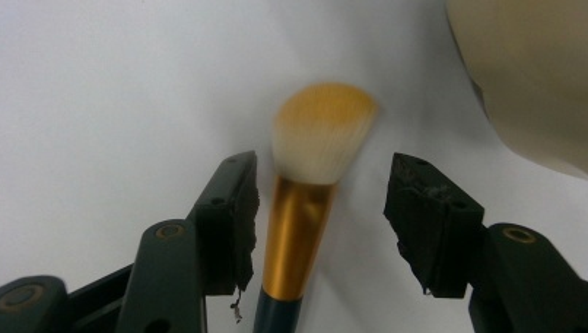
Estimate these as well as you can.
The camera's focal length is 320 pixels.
the makeup brush near x=304, y=200 distance to camera (centimeters): 11
the surface at x=299, y=95 depth from viewpoint (centimeters): 11
the makeup brush near x=304, y=200 ↔ the surface at x=579, y=262 distance (centimeters): 13
viewer distance to the surface at x=579, y=262 (centimeters): 14
